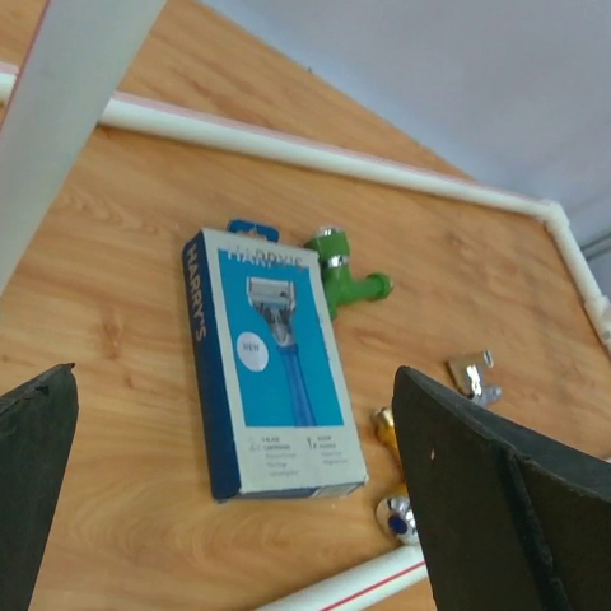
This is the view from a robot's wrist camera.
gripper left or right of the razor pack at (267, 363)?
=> Left
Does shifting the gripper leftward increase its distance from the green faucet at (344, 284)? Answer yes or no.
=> Yes
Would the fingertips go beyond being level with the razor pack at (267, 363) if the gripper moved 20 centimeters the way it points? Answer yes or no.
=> Yes
